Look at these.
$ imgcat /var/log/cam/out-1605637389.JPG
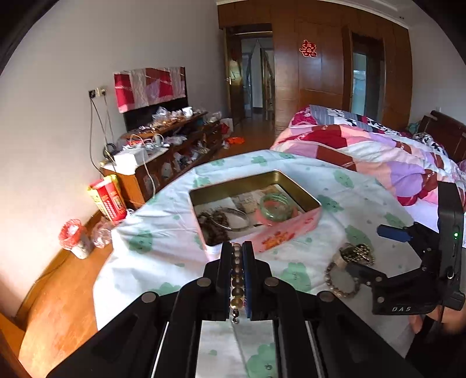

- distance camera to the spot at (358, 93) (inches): 98.2
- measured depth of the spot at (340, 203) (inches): 13.3
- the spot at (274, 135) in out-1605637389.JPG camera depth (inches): 113.2
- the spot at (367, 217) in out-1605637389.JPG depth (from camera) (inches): 11.6
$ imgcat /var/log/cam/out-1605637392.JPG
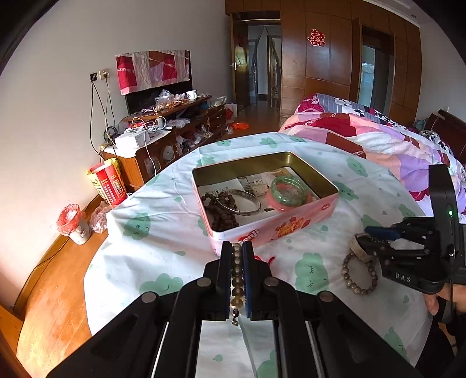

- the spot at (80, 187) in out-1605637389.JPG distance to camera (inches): 39.3
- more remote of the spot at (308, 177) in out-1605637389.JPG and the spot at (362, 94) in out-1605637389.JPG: spot at (362, 94) in out-1605637389.JPG
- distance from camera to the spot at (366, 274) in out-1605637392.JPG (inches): 6.8
